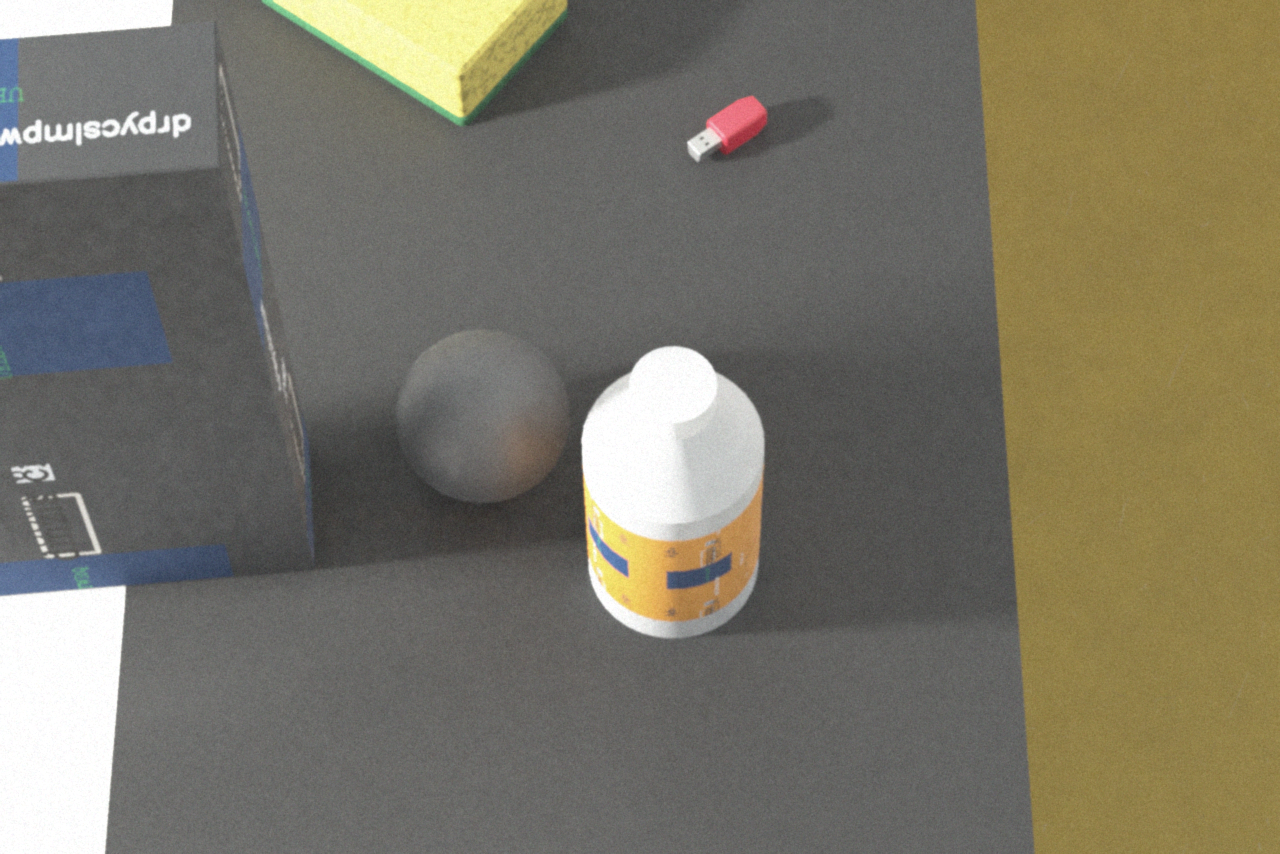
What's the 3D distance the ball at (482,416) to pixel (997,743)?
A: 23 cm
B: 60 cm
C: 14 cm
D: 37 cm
A
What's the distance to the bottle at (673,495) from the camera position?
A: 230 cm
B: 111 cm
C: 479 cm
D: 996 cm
B
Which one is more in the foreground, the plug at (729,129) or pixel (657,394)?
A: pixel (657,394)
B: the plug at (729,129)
A
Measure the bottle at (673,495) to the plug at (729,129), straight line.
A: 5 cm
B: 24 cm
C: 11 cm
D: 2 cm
B
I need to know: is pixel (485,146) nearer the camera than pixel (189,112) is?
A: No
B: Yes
A
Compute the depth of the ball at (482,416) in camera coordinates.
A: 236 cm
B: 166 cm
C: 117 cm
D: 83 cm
C
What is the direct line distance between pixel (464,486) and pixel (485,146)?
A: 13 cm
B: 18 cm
B
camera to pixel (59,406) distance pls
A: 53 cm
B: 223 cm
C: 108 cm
C
